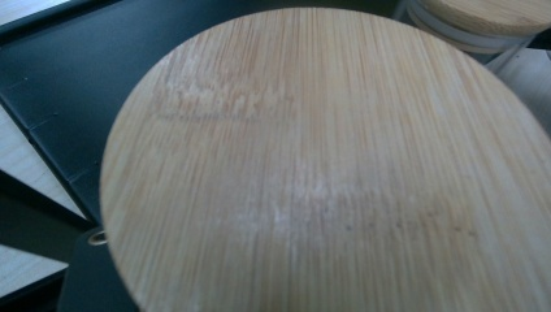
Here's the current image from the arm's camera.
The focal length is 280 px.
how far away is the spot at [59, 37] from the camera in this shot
The camera is 20.3 centimetres from the spot at [59, 37].
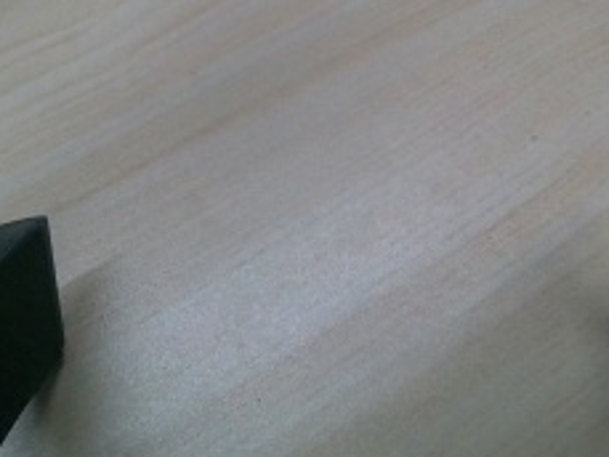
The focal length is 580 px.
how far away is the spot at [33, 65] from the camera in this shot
The camera is 12.3 centimetres from the spot at [33, 65].
